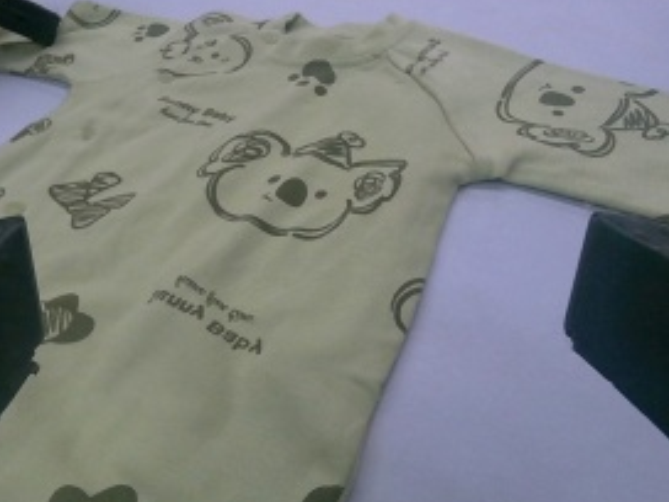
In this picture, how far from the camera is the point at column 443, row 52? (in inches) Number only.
12.5
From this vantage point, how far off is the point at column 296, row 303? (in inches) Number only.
7.5
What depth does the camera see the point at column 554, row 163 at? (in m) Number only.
0.240
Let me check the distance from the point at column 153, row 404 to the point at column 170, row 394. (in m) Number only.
0.006
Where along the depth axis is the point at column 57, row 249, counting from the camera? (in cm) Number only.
21.4
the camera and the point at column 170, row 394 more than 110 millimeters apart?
yep
